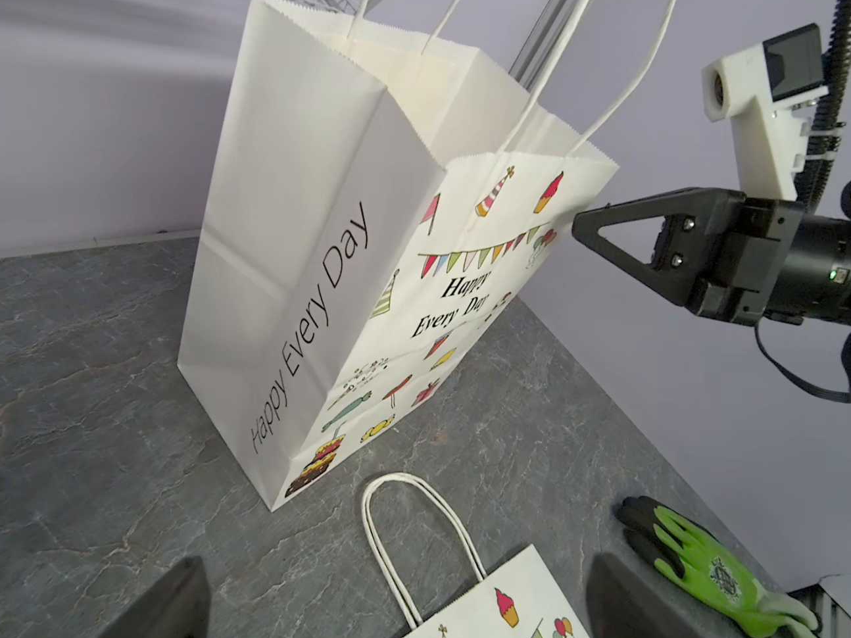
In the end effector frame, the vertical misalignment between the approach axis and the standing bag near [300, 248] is 0.016 meters up.
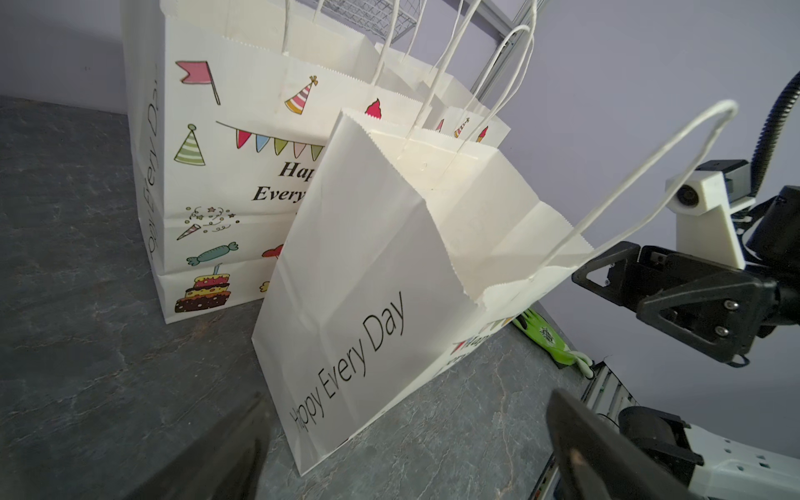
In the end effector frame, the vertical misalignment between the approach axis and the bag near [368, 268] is 0.002 meters up.
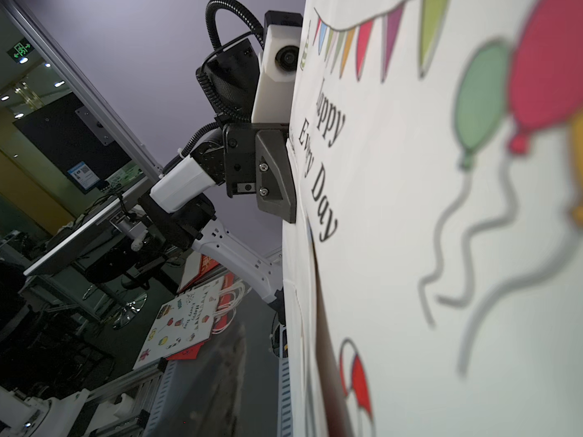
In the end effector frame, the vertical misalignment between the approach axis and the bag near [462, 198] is 0.067 meters up.
